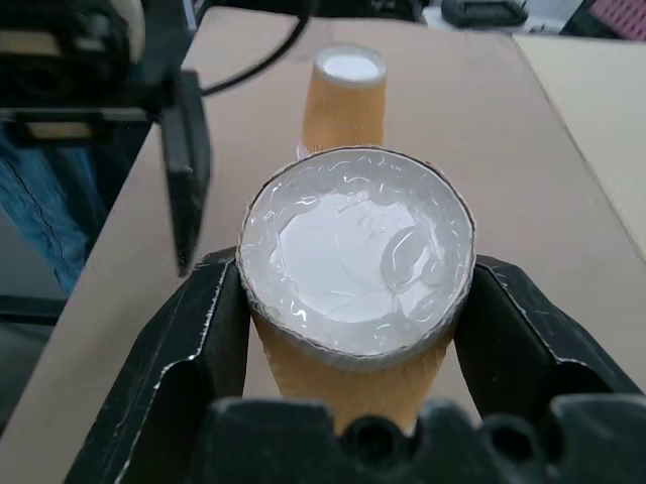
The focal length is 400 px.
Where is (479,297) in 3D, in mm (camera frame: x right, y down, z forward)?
(34, 12, 84)

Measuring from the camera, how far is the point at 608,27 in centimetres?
81.5

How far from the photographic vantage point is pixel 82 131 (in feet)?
0.489

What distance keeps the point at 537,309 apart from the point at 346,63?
9.92 inches

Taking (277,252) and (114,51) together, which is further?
(114,51)

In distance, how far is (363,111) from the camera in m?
0.295

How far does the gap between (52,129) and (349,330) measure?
136 millimetres

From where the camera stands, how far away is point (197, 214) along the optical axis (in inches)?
4.64

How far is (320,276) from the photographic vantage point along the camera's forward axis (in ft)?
0.280

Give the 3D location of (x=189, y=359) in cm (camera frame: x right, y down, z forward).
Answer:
(-1.9, 1.8, 6.0)

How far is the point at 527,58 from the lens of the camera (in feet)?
1.706

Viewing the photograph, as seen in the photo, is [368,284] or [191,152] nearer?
[368,284]

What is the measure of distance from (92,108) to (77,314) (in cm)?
15.3

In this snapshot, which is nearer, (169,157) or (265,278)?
(265,278)

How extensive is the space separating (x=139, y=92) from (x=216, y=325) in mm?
105

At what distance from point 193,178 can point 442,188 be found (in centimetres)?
7.0

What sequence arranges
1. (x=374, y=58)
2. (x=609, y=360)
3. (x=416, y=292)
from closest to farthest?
(x=609, y=360), (x=416, y=292), (x=374, y=58)

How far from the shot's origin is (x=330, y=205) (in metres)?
0.097

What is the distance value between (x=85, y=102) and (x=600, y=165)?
1.407 ft

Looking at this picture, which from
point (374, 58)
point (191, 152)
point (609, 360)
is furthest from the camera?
point (374, 58)

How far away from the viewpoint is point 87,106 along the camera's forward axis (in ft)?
0.459

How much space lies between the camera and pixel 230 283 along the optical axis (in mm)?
84

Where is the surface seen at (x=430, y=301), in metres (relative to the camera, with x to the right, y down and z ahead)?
(0.023, 0.012, 0.079)
